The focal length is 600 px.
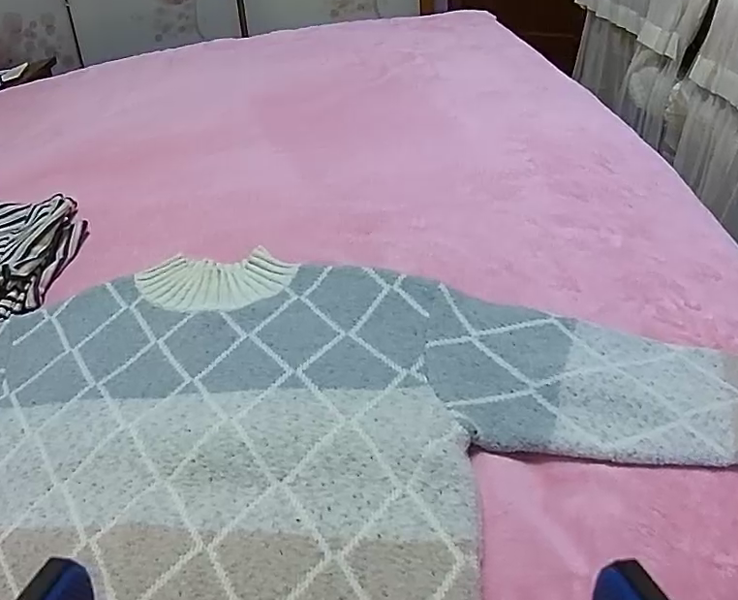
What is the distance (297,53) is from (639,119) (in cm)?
94.5

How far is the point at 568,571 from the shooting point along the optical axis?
33.7 centimetres

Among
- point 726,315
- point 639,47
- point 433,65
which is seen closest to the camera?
point 726,315

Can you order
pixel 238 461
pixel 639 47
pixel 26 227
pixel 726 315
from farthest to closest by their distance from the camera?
pixel 639 47 > pixel 26 227 > pixel 726 315 > pixel 238 461

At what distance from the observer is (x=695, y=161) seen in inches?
50.24

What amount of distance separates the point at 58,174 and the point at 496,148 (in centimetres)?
70.8

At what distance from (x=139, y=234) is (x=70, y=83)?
3.476 feet

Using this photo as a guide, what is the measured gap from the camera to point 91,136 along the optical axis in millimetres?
1036

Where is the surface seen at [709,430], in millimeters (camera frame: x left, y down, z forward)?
(-264, 91, 395)

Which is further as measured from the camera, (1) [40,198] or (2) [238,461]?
(1) [40,198]

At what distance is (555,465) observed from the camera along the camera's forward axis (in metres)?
0.407

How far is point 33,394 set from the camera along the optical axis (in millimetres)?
473

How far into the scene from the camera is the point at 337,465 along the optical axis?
1.317 ft

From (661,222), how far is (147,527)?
62.1 centimetres

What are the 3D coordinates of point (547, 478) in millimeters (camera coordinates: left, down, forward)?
(-130, 125, 399)

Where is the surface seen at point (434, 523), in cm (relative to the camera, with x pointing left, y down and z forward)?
(-4.3, 14.1, 35.8)

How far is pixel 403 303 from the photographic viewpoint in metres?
0.537

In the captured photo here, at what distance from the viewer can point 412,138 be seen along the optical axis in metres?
0.844

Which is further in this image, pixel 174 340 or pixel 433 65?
pixel 433 65

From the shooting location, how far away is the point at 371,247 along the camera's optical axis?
62.3 cm

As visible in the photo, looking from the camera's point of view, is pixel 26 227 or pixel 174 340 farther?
pixel 26 227

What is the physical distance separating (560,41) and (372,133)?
2450 millimetres

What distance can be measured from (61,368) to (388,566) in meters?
0.354
